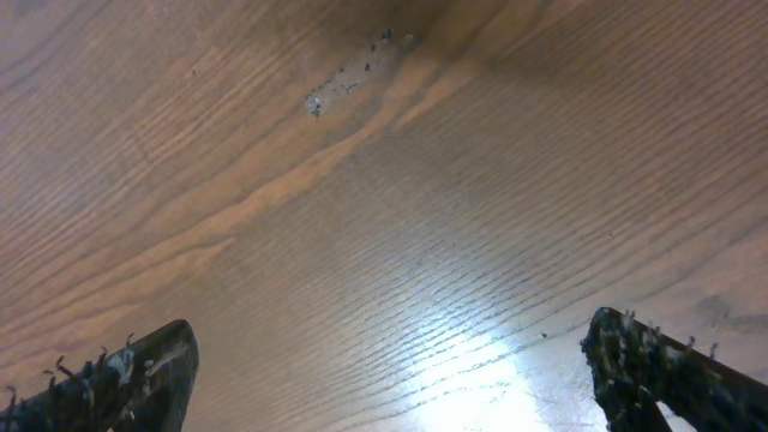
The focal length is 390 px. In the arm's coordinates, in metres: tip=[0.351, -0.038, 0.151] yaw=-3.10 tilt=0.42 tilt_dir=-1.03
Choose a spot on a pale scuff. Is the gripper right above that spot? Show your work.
Pale scuff: at (349, 82)
Where the gripper would land: (434, 253)
Error right in the picture ≈ -0.055 m
Error up in the picture ≈ 0.110 m
Picture right, in the arm's axes = (cos(yaw), sin(yaw)) = (cos(-3.10), sin(-3.10)) = (-0.999, -0.042)
Picture up, in the arm's axes = (-sin(yaw), cos(yaw)) = (0.042, -0.999)
Move = error right * picture right + error up * picture up = -0.055 * (-0.999, -0.042) + 0.110 * (0.042, -0.999) = (0.060, -0.108) m
Target = tip + move = (0.351, -0.038) + (0.060, -0.108) = (0.411, -0.146) m
Distance to move = sqrt(0.060^2 + (-0.108)^2) = 0.124 m
Lined up (within 0.02 m)? 0.124 >= 0.02, so no
